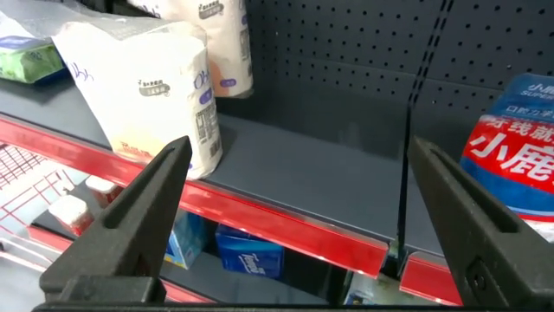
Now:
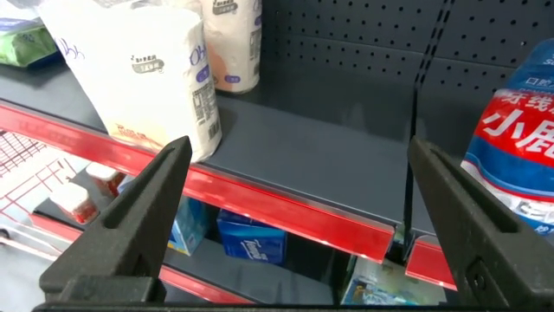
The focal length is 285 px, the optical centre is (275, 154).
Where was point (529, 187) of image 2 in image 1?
[515, 206]
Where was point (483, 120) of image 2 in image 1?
[470, 142]
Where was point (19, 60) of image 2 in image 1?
[26, 77]
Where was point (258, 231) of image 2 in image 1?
[256, 245]
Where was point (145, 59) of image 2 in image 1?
[152, 83]
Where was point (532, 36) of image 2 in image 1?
[516, 61]
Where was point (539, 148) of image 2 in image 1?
[522, 170]
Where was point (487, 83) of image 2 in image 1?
[477, 104]
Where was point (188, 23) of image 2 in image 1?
[193, 50]
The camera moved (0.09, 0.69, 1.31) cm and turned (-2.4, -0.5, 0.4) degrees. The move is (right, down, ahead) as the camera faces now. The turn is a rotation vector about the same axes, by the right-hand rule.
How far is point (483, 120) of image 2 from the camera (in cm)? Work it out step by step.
Match in image 1: (470, 142)
Lens distortion: small
Without the rotation = (470, 142) rotated by (2.4, 0.5, -0.4) degrees = (474, 129)
Parallax in x = 474 - 483 = -9 px, too small to triangulate
Estimated depth ≈ 25.5 cm
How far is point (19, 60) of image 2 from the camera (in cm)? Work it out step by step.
Match in image 1: (26, 77)
Lens distortion: small
Without the rotation = (26, 77) rotated by (2.4, 0.5, -0.4) degrees = (27, 66)
Parallax in x = 27 - 19 = 8 px, too small to triangulate
Estimated depth ≈ 47.7 cm
